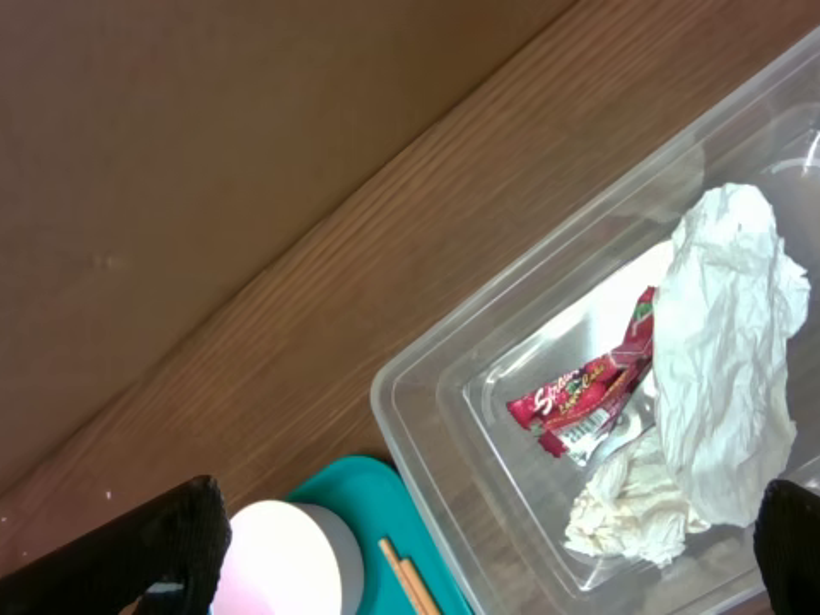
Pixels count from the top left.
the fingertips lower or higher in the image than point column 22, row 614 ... higher
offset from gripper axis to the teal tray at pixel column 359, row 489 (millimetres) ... left 102; down 237
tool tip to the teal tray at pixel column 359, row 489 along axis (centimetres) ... 26
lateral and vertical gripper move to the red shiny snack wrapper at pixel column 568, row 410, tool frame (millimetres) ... right 46; down 124
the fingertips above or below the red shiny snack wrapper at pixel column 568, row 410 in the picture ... below
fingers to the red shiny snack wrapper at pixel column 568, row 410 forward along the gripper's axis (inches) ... 8
